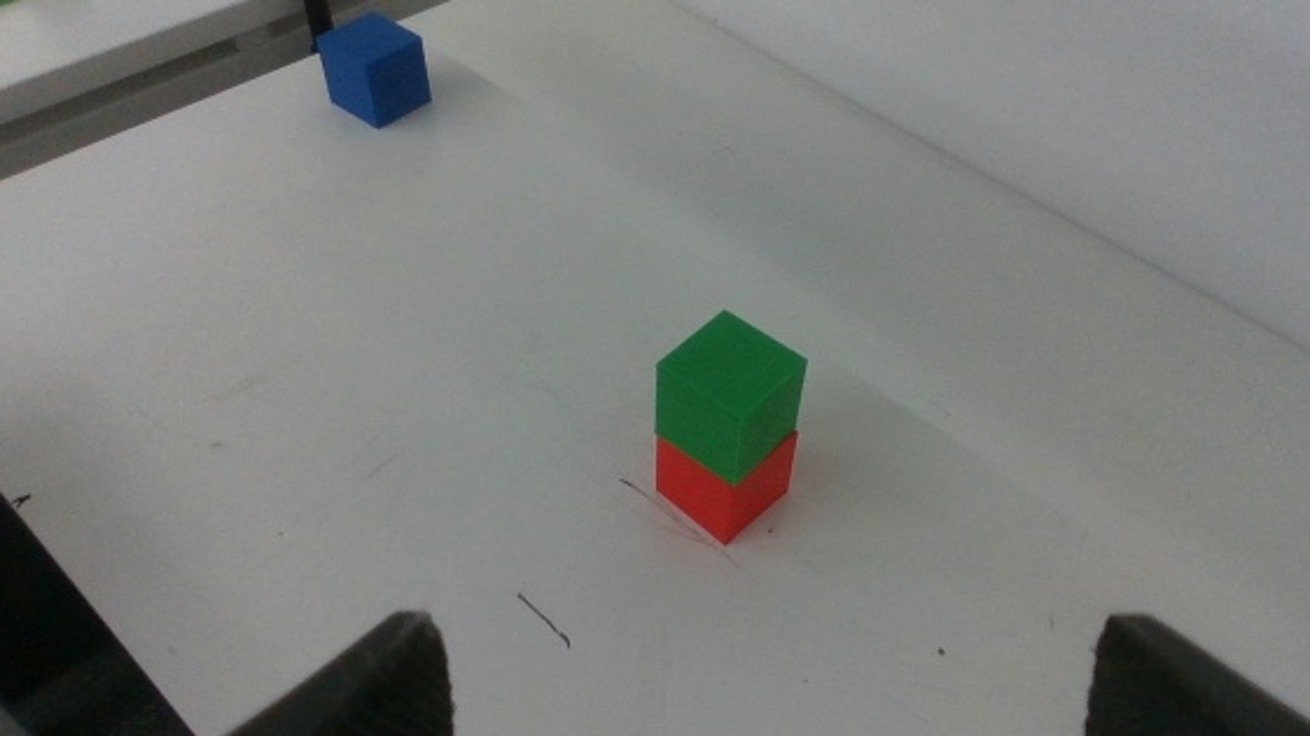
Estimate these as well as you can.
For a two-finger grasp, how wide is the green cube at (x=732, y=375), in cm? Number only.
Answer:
6.8
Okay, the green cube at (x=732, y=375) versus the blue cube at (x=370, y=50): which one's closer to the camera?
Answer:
green cube
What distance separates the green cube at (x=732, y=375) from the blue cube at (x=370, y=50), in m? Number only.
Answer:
0.410
